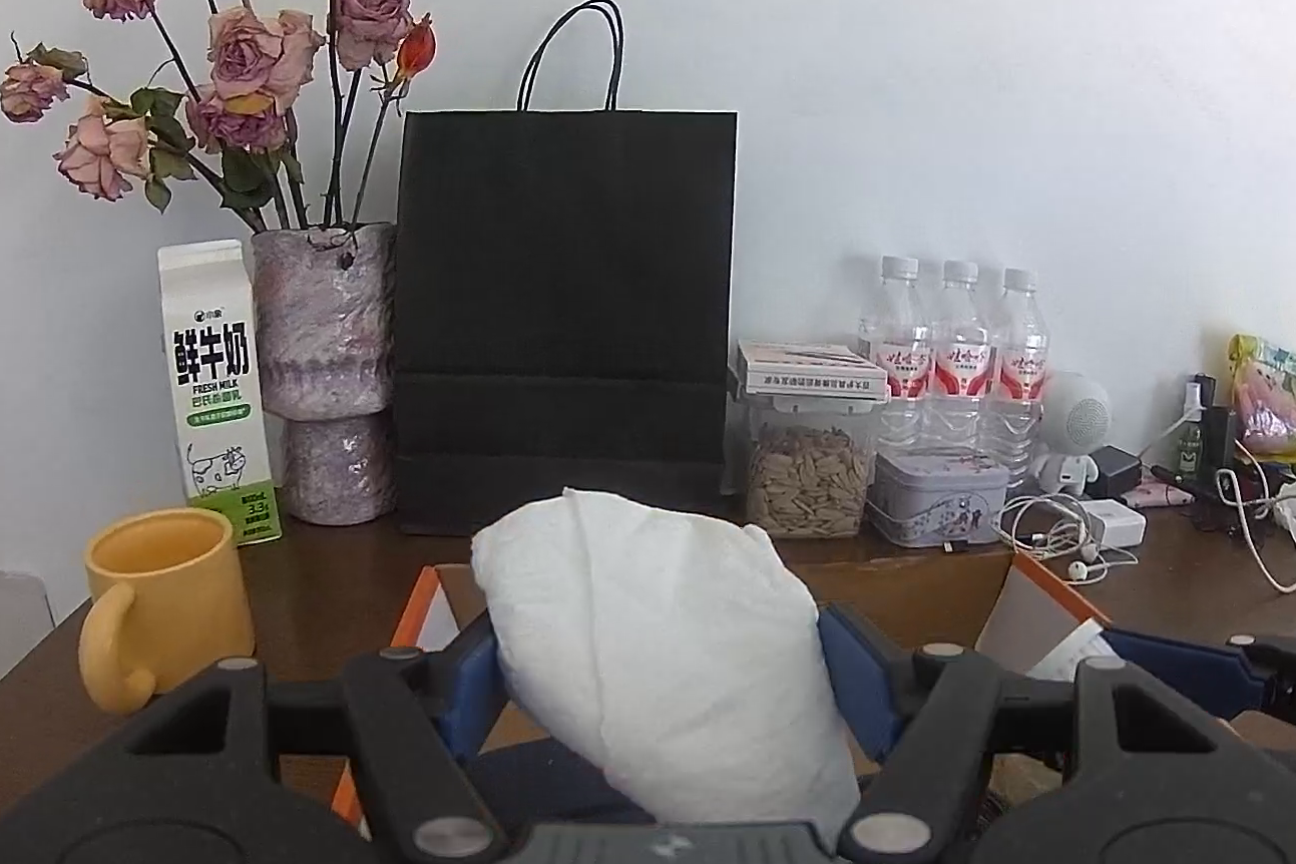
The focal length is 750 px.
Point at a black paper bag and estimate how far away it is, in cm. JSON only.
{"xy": [569, 306], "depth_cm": 54.2}
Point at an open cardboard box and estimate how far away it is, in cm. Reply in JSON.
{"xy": [1044, 625], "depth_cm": 36.0}
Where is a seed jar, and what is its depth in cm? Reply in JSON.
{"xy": [808, 466], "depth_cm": 57.3}
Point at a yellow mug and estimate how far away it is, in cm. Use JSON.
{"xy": [162, 606], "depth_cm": 31.5}
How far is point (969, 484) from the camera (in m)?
0.577
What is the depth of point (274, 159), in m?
0.469
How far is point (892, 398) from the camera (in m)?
0.635
